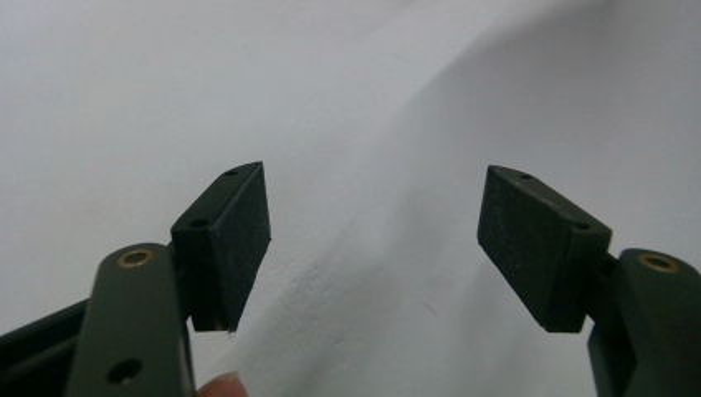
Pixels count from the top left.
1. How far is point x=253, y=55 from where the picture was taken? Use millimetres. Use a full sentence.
Relative to the camera, point x=253, y=55 sits at a depth of 200 millimetres.
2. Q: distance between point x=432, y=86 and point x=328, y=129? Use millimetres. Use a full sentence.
In the real scene, point x=432, y=86 and point x=328, y=129 are separated by 60 millimetres, point to point.
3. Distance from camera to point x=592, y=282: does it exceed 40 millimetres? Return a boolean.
True
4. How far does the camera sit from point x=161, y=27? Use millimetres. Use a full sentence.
The estimated depth of point x=161, y=27 from the camera is 217 millimetres.
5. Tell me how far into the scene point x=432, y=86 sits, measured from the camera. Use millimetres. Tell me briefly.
Measured from the camera, point x=432, y=86 is 183 millimetres away.
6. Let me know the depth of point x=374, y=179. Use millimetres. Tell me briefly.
The range from the camera to point x=374, y=179 is 153 millimetres.
